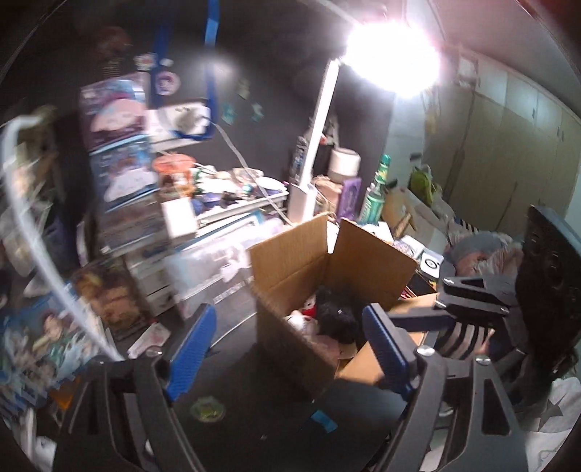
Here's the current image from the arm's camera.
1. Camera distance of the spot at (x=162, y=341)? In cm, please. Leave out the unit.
30.0
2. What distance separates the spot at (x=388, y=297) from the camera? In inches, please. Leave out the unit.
11.7
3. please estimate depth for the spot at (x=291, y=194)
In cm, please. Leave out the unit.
52.9
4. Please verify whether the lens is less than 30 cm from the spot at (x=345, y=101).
no
